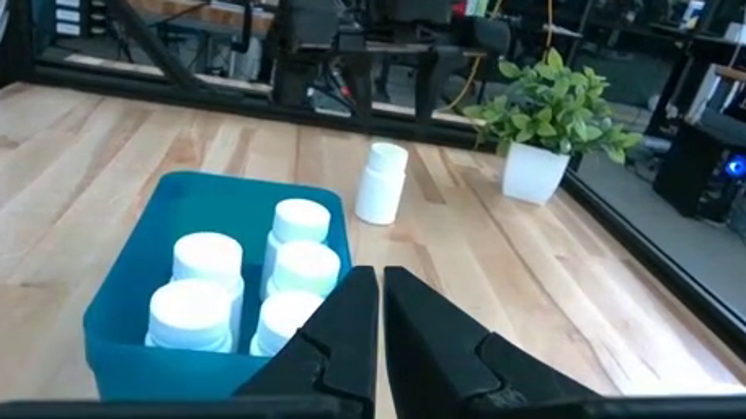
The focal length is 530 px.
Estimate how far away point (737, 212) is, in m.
3.221
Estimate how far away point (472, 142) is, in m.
0.755
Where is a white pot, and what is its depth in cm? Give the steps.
Location: (536, 167)
Opposite edges: (505, 168), (559, 181)
Apparent size = √((559 - 505)² + (181 - 168)²) = 56 px
Physical size ≈ 6.0 cm
Distance = focal length × physical size / apparent size = 530 × 6.0 / 56 = 56.8 cm
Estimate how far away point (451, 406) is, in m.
0.061
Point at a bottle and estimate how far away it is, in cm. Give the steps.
Location: (381, 188)
Opposite edges: (372, 224), (390, 144)
Apparent size = √((390 - 372)² + (224 - 144)²) = 82 px
Physical size ≈ 7.6 cm
Distance = focal length × physical size / apparent size = 530 × 7.6 / 82 = 49.1 cm
